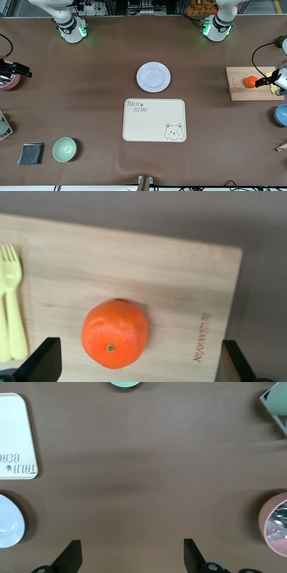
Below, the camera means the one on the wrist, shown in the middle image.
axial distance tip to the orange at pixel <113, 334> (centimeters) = 12.1
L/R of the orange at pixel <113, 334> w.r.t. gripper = left
